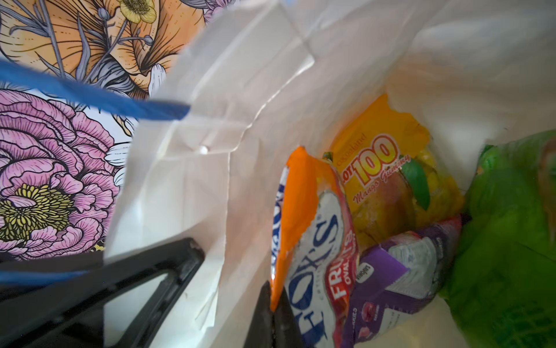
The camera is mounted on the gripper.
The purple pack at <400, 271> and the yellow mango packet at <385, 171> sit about 93 millimetres from each other.
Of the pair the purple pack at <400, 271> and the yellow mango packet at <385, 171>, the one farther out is the yellow mango packet.
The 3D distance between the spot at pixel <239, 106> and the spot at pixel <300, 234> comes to 59 millimetres.
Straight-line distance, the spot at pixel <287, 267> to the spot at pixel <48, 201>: 472 millimetres.
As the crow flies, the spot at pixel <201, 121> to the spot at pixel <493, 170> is 275 millimetres.
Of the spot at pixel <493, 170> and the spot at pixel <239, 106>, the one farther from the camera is the spot at pixel <493, 170>.
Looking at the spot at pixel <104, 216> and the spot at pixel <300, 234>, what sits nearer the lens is the spot at pixel <300, 234>.
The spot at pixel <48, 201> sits 338 millimetres from the camera.
